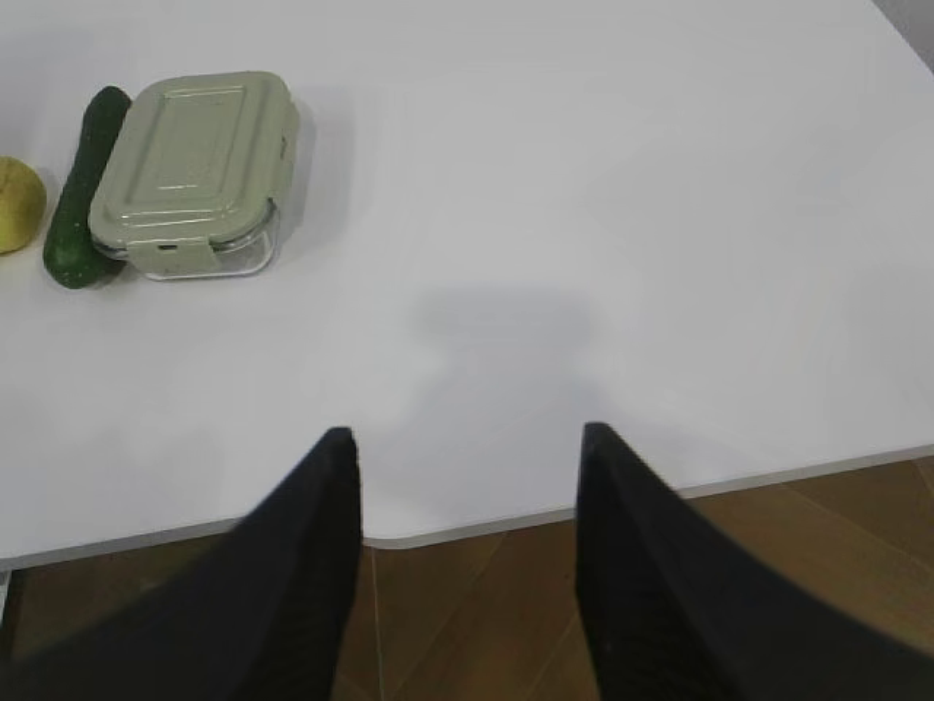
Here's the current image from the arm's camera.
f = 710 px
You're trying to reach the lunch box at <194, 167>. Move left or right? left
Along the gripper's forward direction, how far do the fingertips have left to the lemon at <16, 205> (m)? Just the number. 0.348
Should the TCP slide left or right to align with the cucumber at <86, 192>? left
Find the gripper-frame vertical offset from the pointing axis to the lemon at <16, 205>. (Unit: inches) 1.8 down
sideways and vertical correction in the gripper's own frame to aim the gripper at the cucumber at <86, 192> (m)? 0.220 to the left, 0.034 down
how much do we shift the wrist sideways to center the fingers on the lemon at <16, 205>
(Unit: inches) 10.7 to the left
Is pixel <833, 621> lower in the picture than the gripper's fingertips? yes
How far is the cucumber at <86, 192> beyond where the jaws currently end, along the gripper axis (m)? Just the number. 0.335
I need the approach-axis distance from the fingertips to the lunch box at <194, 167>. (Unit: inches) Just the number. 12.4
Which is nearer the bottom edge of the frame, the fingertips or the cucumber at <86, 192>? the fingertips
